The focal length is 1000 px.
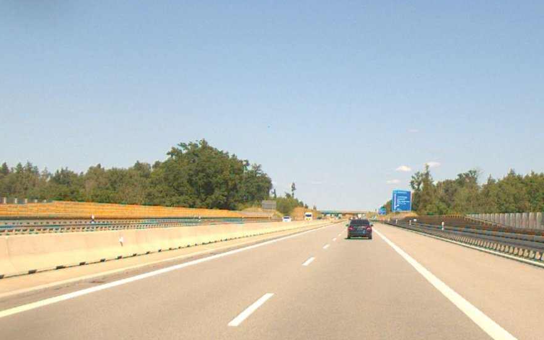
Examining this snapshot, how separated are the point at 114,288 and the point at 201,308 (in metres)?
5.19

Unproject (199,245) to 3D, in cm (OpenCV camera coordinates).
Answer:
(-308, 312, 4370)

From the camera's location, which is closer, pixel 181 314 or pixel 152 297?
pixel 181 314

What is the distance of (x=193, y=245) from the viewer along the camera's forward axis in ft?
143

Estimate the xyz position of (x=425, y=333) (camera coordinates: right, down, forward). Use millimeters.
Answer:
(2034, 2074, 13118)

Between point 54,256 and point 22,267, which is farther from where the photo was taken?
point 54,256

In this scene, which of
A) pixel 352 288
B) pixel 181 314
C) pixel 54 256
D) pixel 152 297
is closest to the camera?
pixel 181 314

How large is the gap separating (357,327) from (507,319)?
2.57m

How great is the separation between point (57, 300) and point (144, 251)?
1582 cm

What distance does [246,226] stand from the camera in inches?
2582

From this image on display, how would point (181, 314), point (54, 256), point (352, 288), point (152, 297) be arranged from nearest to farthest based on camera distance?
point (181, 314) < point (152, 297) < point (352, 288) < point (54, 256)

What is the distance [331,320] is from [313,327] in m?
0.96

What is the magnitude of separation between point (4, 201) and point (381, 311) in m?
52.2

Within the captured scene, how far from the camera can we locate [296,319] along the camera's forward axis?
14.8 metres

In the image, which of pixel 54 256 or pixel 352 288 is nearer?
pixel 352 288

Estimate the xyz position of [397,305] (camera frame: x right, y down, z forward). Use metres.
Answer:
(2.18, 2.25, 17.23)

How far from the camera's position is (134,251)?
107 ft

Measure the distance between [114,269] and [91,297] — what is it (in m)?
7.37

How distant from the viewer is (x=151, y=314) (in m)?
15.5

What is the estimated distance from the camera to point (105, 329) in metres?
13.6

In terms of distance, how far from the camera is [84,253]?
27.3m

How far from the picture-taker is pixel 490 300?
18.3 m

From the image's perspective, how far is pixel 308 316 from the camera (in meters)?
15.3
